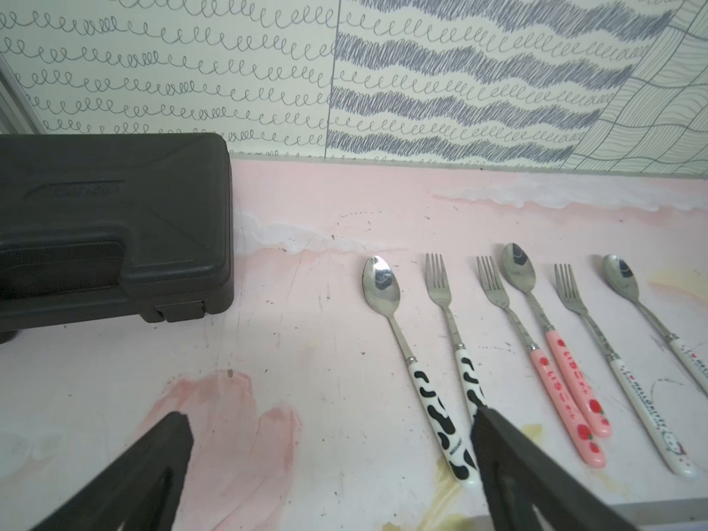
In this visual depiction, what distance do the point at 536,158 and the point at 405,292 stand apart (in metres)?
0.351

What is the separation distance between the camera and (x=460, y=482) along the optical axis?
216 millimetres

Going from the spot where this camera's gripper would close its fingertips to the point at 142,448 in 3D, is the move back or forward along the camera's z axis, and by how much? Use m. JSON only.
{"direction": "back", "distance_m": 0.022}

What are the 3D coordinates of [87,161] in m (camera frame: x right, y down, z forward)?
(-0.248, -0.091, 0.257)

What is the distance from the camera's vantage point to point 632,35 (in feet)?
1.256

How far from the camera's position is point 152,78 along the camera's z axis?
12.85 inches

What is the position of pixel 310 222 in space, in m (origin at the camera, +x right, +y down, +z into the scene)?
(-0.053, -0.048, 0.351)

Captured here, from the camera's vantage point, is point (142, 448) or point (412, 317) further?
point (412, 317)

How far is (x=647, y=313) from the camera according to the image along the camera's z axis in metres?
0.335

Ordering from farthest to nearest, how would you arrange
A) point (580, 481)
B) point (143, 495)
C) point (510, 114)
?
1. point (510, 114)
2. point (580, 481)
3. point (143, 495)

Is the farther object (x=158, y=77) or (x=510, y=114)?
(x=510, y=114)

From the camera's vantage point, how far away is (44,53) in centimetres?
29.5

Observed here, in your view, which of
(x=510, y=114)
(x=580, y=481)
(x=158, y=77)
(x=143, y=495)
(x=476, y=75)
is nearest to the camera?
(x=143, y=495)

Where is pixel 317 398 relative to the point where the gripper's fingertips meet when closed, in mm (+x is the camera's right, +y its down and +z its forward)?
(-23, 48, 137)

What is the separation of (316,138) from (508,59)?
0.253m

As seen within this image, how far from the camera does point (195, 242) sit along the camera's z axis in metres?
0.220

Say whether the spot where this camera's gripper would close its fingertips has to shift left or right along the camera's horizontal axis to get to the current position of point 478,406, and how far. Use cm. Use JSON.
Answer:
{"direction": "right", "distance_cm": 10.2}

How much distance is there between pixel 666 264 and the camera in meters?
0.396

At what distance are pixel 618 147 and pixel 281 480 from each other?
64.3 centimetres

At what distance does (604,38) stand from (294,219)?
42.7 cm

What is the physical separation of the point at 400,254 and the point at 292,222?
5.10 inches

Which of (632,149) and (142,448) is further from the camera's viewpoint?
(632,149)

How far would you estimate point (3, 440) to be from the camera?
0.597 ft

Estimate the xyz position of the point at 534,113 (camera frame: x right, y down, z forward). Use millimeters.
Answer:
(252, -200, 436)

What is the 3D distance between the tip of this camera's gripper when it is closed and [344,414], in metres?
0.145

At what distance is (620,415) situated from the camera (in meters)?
0.267

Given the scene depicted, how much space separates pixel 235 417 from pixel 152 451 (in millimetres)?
156
